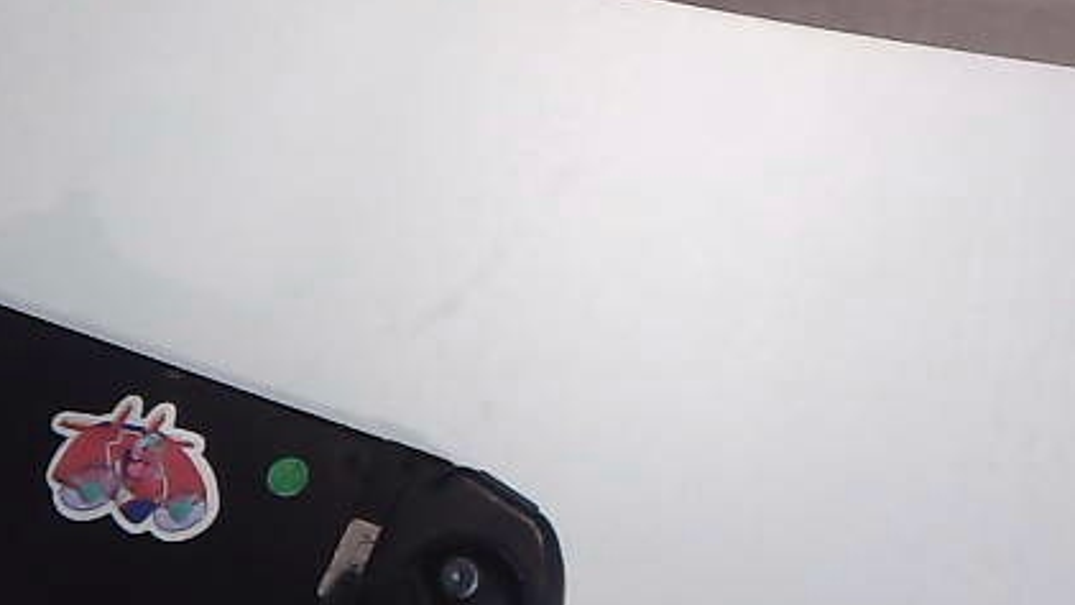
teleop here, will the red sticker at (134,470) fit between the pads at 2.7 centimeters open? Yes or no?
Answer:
no
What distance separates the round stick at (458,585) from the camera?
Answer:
It's about 24.3 centimeters away.
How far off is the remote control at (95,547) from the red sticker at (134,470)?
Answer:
~1.9 centimeters
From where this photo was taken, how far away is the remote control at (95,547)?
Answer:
Around 26.7 centimeters.
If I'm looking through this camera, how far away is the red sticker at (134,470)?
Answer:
It's roughly 27.8 centimeters from the lens.
